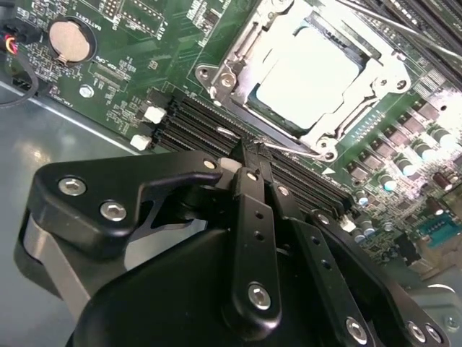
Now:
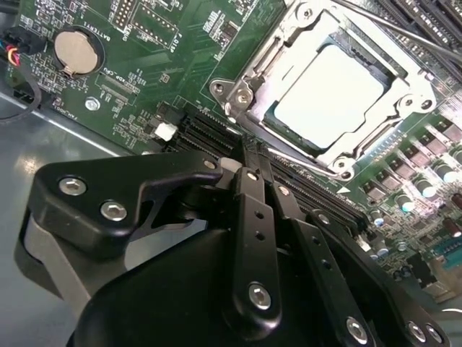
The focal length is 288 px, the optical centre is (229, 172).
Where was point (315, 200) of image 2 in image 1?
[302, 182]
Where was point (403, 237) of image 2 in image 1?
[388, 217]
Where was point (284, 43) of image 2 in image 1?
[262, 28]
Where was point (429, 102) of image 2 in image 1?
[403, 82]
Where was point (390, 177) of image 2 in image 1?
[371, 157]
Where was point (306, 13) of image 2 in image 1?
out of view
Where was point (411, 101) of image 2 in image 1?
[385, 81]
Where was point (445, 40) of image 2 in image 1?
[414, 21]
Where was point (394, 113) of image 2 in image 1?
[371, 93]
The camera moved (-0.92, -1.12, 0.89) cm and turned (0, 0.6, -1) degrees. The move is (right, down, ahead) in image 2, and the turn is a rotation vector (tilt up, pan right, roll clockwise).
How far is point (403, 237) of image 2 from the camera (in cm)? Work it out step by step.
In image 1: (388, 217)
Lens distortion: small
With the camera's turn undone = (388, 217) rotated by (0, -0.6, 1) degrees = (383, 219)
Shift in x = 383 - 403 = -20 px
Pixels from centre = 383 - 229 = 154 px
Depth = (focal length · move right - pixels from centre · move ahead) / shift = (288 · (-0.92) - 154 · 0.89) / (-20) = (-264.96 - 137.06) / (-20) = -402.02 / (-20) = 20.1 cm
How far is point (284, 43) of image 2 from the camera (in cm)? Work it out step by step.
In image 1: (262, 28)
Lens distortion: small
With the camera's turn undone = (262, 28) rotated by (0, -0.6, 1) degrees = (261, 29)
Shift in x = 261 - 284 = -23 px
Pixels from centre = 261 - 229 = 32 px
Depth = (focal length · move right - pixels from centre · move ahead) / shift = (288 · (-0.92) - 32 · 0.89) / (-23) = (-264.96 - 28.48) / (-23) = -293.44 / (-23) = 12.8 cm
